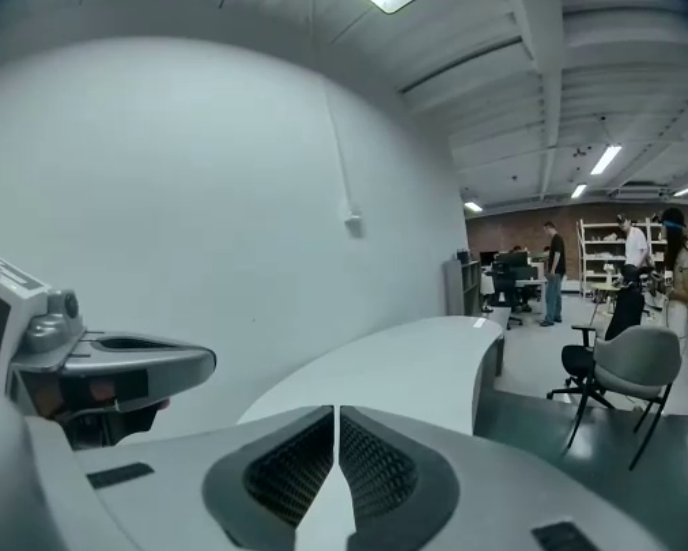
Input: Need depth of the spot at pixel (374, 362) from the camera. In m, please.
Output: 0.667 metres.
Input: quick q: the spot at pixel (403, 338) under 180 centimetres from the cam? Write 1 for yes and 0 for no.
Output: 1
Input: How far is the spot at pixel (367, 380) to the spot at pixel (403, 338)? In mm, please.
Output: 353 millimetres.
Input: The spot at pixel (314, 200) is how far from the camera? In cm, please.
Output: 82.7 centimetres.
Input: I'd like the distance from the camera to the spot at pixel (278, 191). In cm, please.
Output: 72.0 centimetres.
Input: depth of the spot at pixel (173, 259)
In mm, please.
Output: 480 millimetres.
